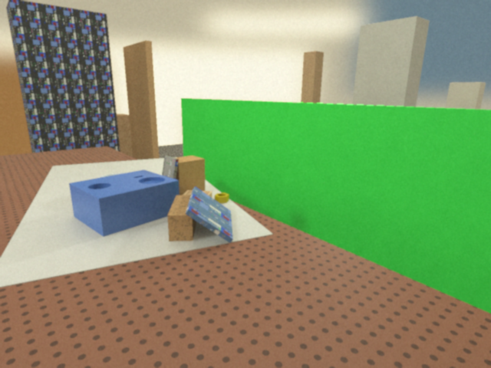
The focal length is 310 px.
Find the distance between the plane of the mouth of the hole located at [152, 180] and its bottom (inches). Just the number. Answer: 0.3
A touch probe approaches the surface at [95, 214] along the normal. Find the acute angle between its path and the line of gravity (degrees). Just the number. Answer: 90
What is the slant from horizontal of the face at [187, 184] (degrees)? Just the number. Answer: 90
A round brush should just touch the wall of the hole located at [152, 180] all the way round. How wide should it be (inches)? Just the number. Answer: 1.8
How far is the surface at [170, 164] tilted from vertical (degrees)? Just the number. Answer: 12
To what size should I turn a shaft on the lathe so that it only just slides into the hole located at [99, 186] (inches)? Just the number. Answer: 1.4
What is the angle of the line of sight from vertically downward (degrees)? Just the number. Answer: 74
